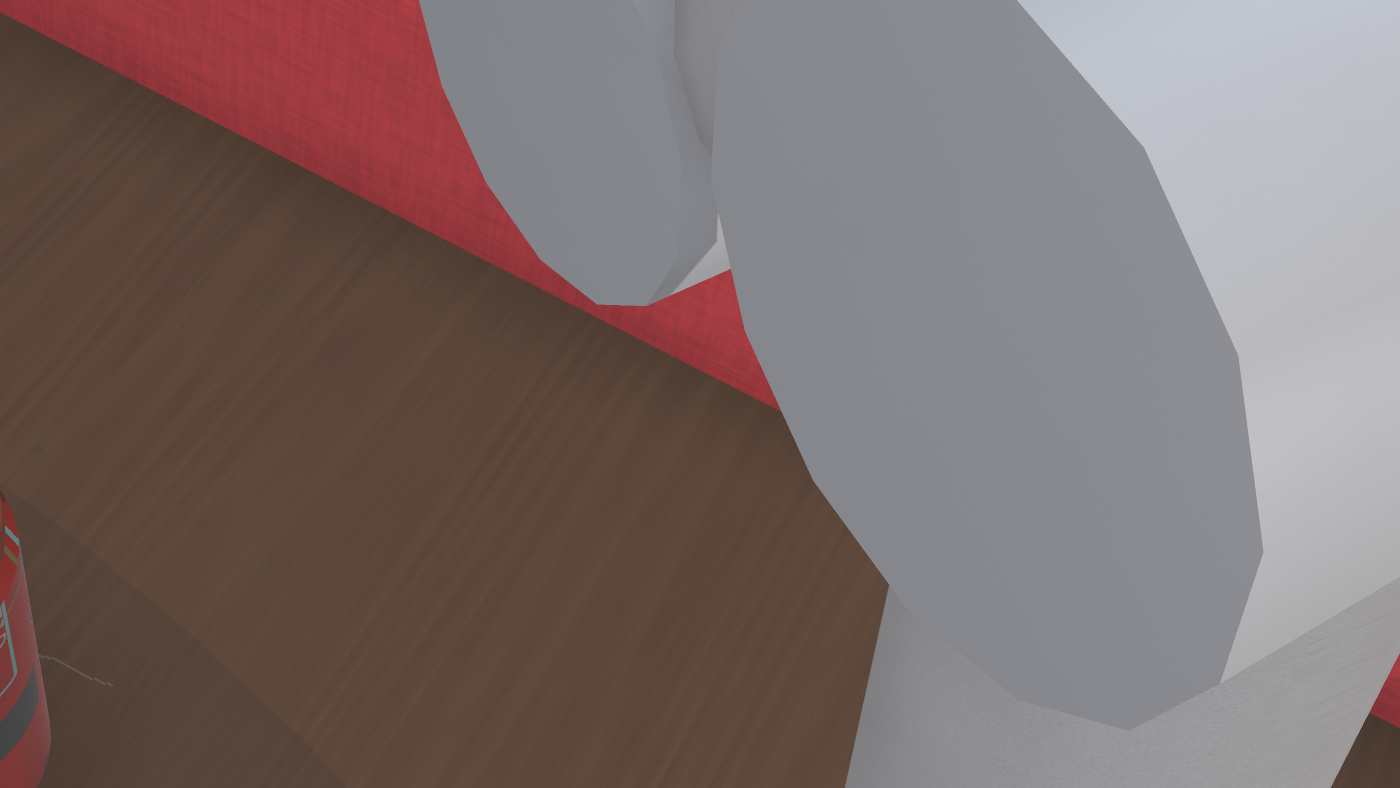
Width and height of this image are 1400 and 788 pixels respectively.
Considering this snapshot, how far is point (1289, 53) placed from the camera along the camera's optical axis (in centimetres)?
23.7

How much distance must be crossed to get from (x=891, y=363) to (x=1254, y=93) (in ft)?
0.218

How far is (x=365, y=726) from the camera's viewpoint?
0.768 m

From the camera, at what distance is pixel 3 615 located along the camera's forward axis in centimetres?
63.7

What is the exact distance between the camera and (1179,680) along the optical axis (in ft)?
0.849

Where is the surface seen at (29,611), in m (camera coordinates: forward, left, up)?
(0.672, 0.193, -0.063)

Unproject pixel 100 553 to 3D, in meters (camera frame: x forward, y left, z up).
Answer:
(0.787, 0.202, -0.054)

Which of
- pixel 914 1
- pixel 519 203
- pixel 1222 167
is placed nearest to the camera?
pixel 1222 167

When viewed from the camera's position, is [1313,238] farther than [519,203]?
No

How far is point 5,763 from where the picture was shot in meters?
0.696

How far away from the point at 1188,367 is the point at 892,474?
0.068 meters

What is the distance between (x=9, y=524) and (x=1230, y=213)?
1.584 feet

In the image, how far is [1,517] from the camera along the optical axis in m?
0.626

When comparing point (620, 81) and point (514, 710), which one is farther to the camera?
point (514, 710)

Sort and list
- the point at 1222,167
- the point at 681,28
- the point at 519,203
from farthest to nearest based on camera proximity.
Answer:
the point at 519,203 > the point at 681,28 > the point at 1222,167

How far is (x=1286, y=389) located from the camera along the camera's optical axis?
0.761 ft

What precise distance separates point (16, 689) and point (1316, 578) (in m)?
0.504

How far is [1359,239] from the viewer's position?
23.5cm

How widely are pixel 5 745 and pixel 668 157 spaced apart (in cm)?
36.8

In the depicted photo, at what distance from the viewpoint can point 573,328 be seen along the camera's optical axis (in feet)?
2.851

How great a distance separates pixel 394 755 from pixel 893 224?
0.526 meters

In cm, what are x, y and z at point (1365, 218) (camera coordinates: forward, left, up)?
(23.6, -6.7, 1.8)

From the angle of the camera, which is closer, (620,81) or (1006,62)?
(1006,62)
